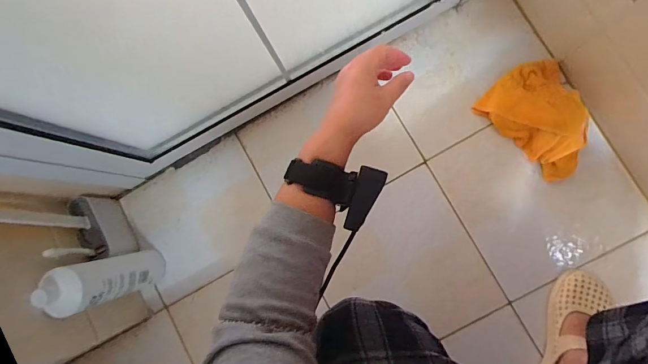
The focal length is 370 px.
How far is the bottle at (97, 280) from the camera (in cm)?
68.7
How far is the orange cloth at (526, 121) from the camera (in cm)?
66.6
